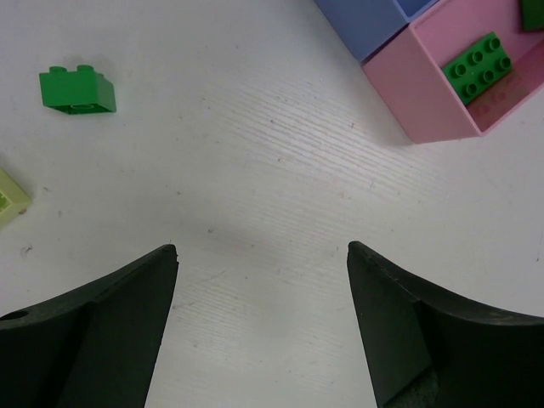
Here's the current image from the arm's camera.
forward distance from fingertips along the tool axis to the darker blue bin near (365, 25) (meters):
0.136
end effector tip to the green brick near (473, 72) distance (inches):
8.4
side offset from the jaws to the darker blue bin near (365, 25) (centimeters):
6.3 right
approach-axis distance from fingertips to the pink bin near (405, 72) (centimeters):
11.2
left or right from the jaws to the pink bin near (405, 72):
right
